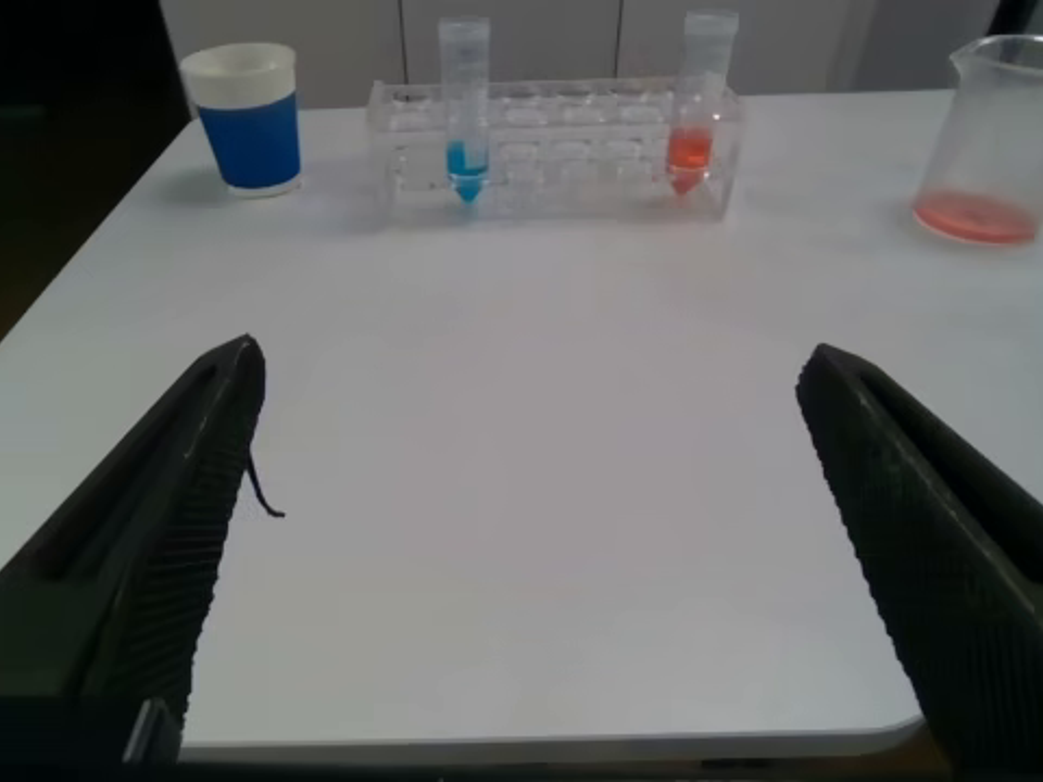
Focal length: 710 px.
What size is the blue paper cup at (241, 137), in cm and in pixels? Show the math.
Real span ≈ 10.7 cm
Endpoints: (237, 44), (244, 193)
Span in pixels = √((244 − 237)² + (193 − 44)²) = 149 px
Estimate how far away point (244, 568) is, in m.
0.27
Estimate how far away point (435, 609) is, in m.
0.26
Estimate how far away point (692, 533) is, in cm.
27.7
